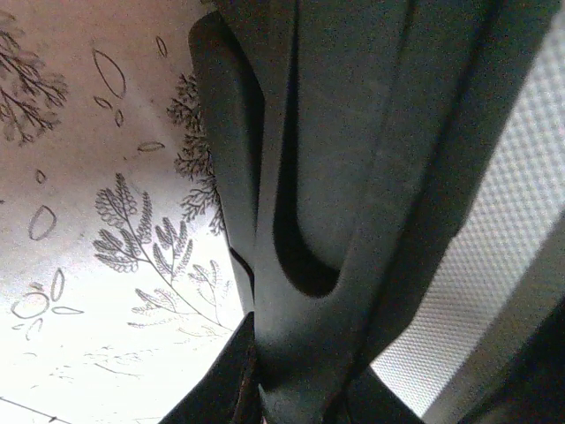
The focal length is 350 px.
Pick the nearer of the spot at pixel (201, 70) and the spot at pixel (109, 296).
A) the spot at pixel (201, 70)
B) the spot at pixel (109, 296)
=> A
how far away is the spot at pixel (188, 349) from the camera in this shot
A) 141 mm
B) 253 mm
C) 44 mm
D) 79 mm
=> A
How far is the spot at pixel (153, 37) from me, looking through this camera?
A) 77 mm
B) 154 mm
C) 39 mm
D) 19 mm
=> A
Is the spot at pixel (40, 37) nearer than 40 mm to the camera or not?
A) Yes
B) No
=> B
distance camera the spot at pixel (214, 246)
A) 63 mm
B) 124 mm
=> B
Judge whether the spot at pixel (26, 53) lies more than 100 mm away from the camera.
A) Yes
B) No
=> B
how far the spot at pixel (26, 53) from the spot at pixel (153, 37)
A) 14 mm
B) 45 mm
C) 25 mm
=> C
